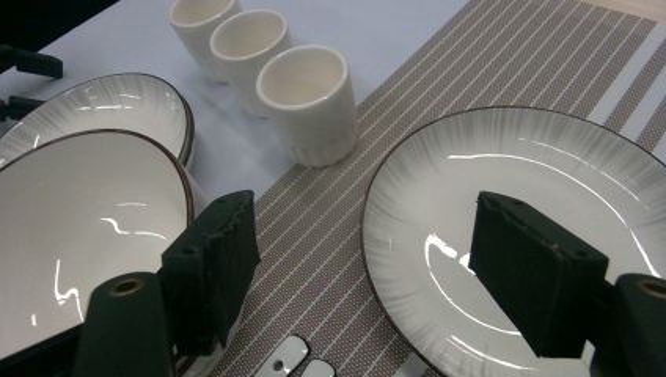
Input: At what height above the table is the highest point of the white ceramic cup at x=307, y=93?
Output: 2.8 inches
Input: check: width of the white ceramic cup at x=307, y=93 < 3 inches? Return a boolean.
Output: True
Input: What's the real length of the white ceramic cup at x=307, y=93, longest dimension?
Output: 3.4 inches
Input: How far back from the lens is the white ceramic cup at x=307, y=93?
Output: 10.6 inches
